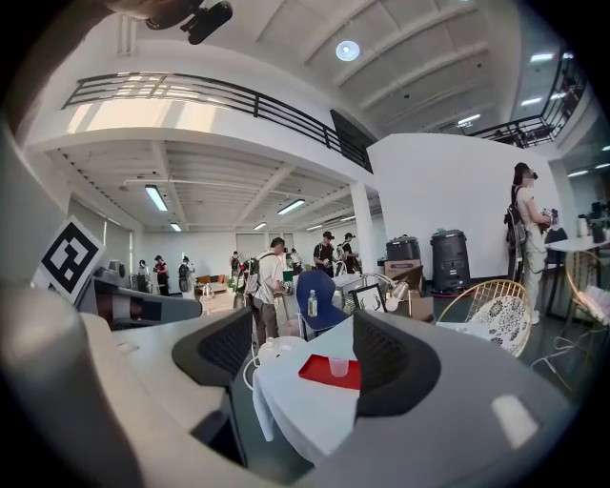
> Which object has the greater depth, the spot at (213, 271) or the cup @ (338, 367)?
The spot at (213, 271)
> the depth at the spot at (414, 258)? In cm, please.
208.6 cm
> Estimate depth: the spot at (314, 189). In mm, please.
3457 mm
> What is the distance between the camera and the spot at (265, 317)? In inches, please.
58.2 in
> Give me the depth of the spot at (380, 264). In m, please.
3.387 m
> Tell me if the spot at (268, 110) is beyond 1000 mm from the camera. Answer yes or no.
Yes
